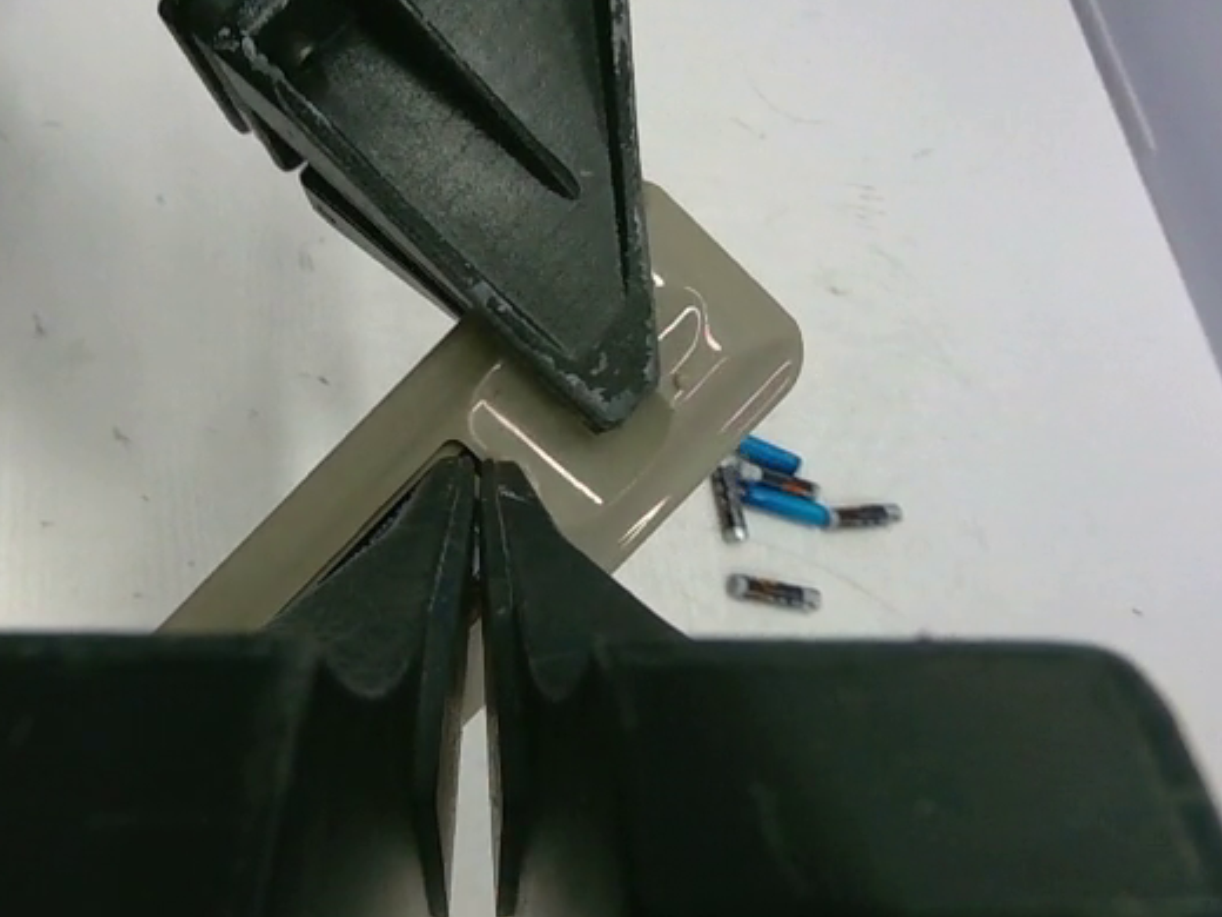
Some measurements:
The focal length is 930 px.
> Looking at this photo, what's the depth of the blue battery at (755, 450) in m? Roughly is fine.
0.42
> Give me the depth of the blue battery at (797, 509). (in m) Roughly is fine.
0.41
